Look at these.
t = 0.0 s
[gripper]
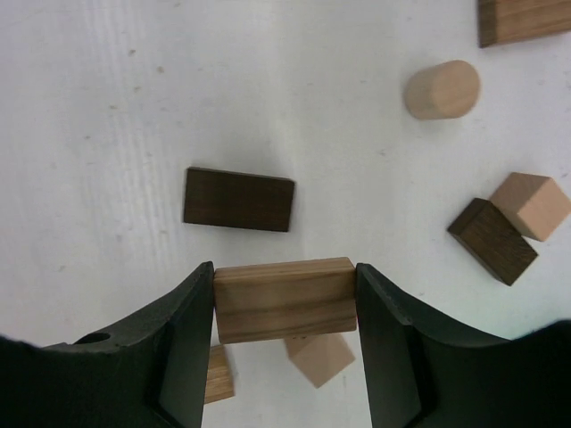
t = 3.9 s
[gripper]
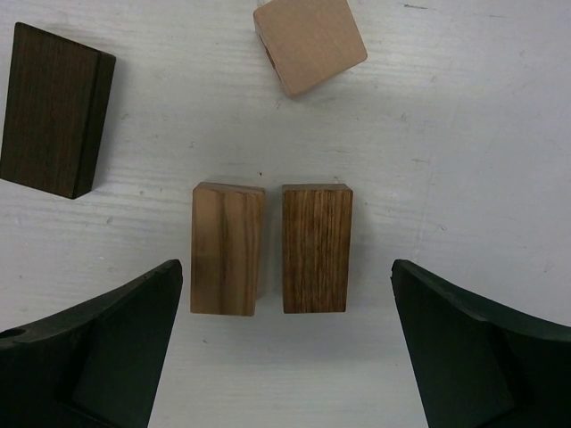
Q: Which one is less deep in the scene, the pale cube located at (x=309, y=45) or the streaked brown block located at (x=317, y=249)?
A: pale cube
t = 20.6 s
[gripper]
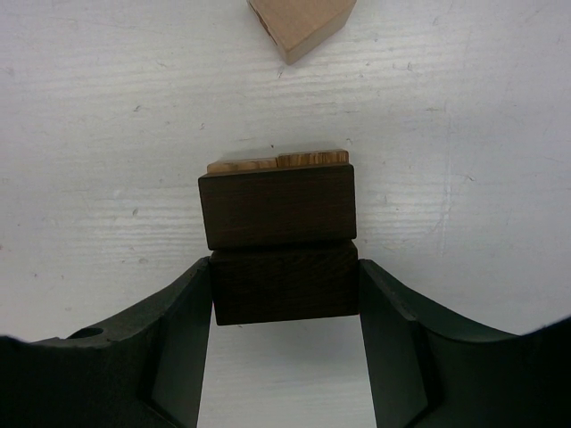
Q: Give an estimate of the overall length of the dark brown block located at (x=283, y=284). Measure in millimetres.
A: 58
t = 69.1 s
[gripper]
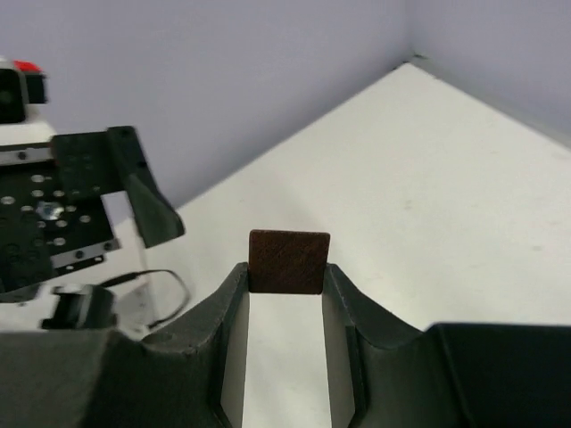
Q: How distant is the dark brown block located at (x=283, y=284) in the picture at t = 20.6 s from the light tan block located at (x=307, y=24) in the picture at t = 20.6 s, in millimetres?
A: 94
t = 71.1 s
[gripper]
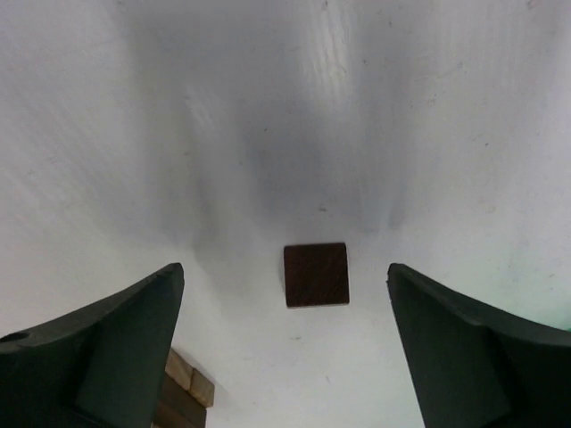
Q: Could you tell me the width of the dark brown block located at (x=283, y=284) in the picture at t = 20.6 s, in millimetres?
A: 30
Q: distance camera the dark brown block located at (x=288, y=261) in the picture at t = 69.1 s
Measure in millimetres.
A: 137
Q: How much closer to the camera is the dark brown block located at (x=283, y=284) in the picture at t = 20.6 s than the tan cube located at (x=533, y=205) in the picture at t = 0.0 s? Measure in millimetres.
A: 68
